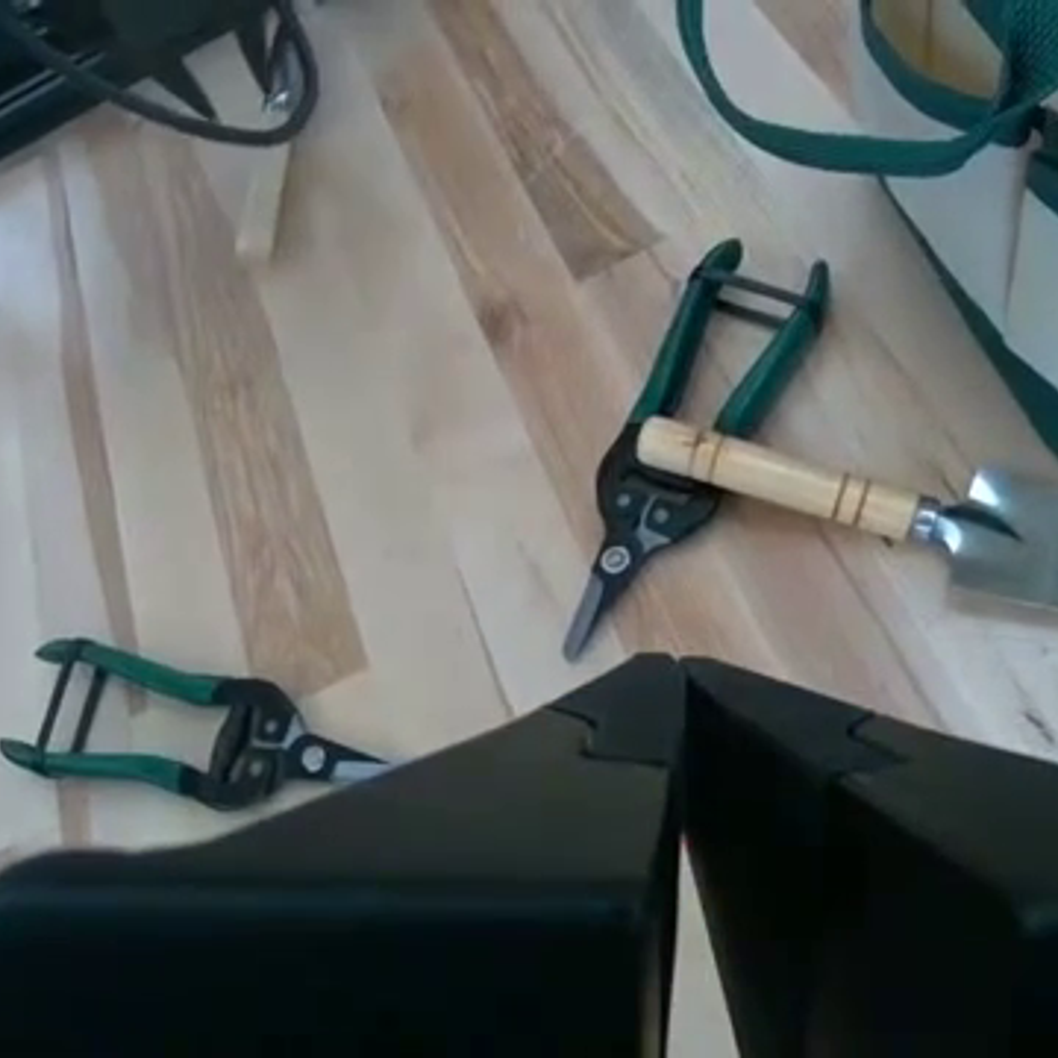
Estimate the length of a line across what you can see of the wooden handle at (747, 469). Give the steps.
True size: about 9.2 cm
Edge pixels: (639, 436), (911, 519)
Apparent size = sqrt((911 - 639)^2 + (519 - 436)^2) = 284 px
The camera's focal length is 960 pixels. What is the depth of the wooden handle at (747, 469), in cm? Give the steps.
Distance = focal length * true size / apparent size = 960 * 9.2 / 284 = 31.1 cm
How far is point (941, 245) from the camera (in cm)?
32.2
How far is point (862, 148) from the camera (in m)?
0.217
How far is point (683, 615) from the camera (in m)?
0.322
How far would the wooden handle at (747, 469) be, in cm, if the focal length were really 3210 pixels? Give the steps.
Distance = focal length * true size / apparent size = 3210 * 9.2 / 284 = 104.0 cm
